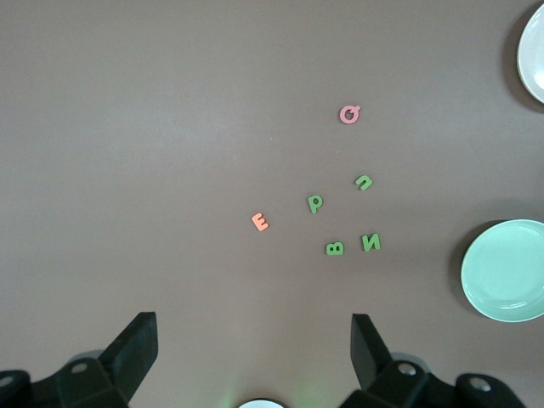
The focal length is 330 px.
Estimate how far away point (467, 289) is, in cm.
62.7
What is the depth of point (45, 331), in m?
0.71
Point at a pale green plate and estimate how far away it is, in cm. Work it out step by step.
Position in the image: (507, 269)
Opposite edges: (502, 223), (502, 320)
Span in the image = 320 - 223 = 97 px
Actual span ≈ 18.8 cm
Distance from the camera = focal length · actual span / span in the image = 330 · 18.8 / 97 = 64.0 cm
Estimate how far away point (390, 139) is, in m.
0.61
